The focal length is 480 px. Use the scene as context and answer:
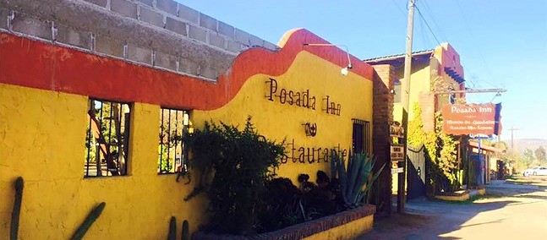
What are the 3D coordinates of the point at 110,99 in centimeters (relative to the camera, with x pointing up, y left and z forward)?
(22, 174, 509)

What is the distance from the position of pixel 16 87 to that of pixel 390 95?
32.8ft

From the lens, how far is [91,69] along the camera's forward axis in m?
4.82

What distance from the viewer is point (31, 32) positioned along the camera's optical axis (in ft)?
13.9

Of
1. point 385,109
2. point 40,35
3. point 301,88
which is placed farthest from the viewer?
point 385,109

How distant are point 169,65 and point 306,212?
12.2 feet

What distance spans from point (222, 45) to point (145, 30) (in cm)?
159

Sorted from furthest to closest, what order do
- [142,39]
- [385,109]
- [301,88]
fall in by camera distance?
1. [385,109]
2. [301,88]
3. [142,39]

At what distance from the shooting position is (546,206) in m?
16.0

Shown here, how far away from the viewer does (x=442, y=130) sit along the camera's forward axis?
59.0 ft

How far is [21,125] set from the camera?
13.7ft

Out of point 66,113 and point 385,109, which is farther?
point 385,109

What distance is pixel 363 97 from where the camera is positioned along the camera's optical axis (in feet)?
39.6

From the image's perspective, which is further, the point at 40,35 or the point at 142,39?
the point at 142,39

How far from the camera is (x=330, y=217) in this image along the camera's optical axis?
314 inches

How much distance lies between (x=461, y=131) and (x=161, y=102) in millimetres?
14178

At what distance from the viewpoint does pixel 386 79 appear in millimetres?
12596

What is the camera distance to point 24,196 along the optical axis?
4.21m

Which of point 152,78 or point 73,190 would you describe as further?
point 152,78

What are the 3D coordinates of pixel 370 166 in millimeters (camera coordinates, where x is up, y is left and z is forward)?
(-1004, -2081, 10252)

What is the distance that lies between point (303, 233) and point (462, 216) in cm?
706

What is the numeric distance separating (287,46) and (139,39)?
3820mm

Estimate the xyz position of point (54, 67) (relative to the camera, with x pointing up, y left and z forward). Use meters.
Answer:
(0.49, 2.03, 4.45)
